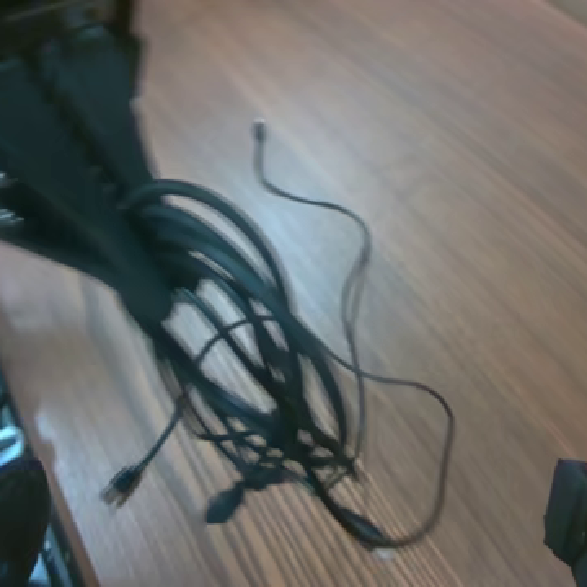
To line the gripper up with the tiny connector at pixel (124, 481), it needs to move 14.8 cm to the left.
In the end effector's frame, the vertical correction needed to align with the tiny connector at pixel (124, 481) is 24.5 cm down.
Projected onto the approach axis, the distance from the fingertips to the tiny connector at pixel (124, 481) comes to 25.1 cm.
